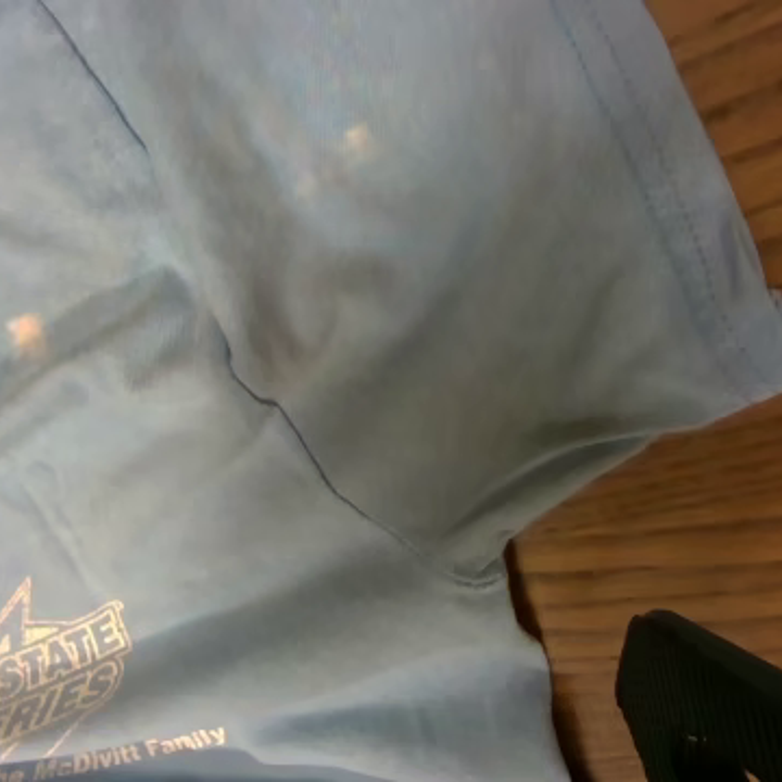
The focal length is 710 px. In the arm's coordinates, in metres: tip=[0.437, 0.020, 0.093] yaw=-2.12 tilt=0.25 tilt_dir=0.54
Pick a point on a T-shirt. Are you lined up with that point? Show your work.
T-shirt: pixel (183, 296)
Where the gripper would land: (377, 409)
Offset right in the picture ≈ -0.053 m
Offset up in the picture ≈ 0.027 m
Picture right, in the arm's axes = (cos(yaw), sin(yaw)) = (cos(-2.12), sin(-2.12)) = (-0.522, -0.853)
Picture up, in the arm's axes = (-sin(yaw), cos(yaw)) = (0.853, -0.522)
Move = offset right × picture right + offset up × picture up = -0.053 × (-0.522, -0.853) + 0.027 × (0.853, -0.522) = (0.051, 0.031) m
Goal = tip + move = (0.437, 0.020) + (0.051, 0.031) = (0.488, 0.051) m
Distance to move = √(0.051² + 0.031²) = 0.060 m
Lined up (within 0.02 m)? 0.060 ≥ 0.02, so no
